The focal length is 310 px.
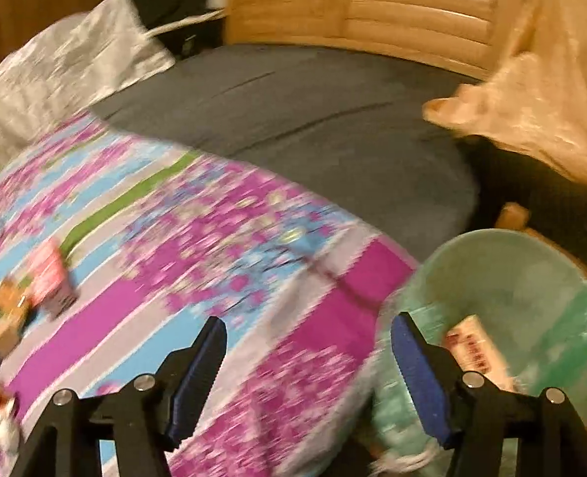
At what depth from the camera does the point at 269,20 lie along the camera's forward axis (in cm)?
125.5

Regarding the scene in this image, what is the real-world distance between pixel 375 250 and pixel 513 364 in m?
0.252

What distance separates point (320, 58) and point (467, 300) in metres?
1.038

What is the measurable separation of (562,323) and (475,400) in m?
0.341

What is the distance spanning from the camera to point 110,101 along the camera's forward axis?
1.040 m

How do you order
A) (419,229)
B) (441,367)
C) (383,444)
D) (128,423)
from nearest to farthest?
(128,423)
(441,367)
(383,444)
(419,229)

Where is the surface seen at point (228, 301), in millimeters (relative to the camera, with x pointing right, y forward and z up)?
(-70, 317, -67)

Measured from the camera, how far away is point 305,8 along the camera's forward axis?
3.609 feet

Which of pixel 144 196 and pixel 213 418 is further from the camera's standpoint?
pixel 144 196

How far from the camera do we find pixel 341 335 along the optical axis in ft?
0.927

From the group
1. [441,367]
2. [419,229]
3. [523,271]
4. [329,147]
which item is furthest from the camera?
[329,147]

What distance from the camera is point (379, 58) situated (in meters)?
0.997

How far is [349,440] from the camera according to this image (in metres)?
0.243

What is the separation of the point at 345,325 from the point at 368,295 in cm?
4.4

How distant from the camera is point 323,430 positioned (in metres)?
0.232

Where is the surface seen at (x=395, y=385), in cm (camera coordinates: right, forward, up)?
(8.2, 21.6, -11.9)

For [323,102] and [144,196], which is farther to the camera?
[323,102]

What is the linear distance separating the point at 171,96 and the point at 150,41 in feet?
2.177

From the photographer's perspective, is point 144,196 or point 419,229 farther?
point 144,196

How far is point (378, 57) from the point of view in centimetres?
100.8

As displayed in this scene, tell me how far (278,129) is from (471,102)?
0.393 m

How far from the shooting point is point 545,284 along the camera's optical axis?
0.898 feet

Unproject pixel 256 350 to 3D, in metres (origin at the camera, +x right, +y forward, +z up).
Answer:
(-0.036, 0.272, -0.105)
